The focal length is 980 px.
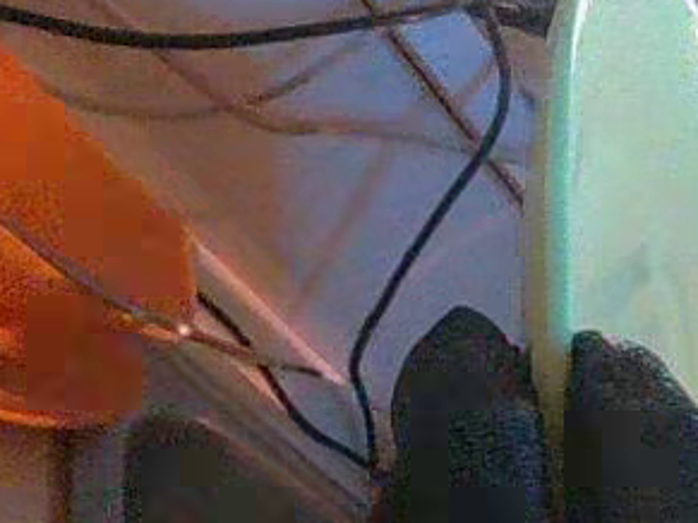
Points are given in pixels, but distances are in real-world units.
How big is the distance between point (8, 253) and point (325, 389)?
36.5 cm

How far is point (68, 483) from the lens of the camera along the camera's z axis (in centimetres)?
32.5

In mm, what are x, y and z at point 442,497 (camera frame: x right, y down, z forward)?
(6, 16, 66)

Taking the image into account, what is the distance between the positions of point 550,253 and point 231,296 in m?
0.507

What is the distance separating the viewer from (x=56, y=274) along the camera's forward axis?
0.935 feet

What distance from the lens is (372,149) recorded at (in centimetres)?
57.6

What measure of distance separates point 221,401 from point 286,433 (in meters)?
0.068

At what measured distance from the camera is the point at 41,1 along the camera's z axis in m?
0.493

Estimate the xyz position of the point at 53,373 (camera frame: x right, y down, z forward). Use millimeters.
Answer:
(-101, 39, 345)

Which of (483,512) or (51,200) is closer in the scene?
(483,512)

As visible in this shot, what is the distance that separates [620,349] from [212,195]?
493 mm

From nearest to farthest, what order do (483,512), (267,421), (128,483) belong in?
(483,512) < (128,483) < (267,421)

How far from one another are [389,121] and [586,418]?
0.502 metres

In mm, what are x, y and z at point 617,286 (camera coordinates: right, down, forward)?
(51, 5, 180)

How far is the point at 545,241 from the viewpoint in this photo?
3.51 inches

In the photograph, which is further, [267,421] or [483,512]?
[267,421]

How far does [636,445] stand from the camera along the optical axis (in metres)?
0.073

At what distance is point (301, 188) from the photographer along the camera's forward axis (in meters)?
0.580

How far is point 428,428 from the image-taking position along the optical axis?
7.2cm

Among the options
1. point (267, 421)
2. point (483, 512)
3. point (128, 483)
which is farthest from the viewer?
point (267, 421)

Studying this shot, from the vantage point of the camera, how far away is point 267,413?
1.871 feet

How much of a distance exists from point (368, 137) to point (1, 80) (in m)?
0.224
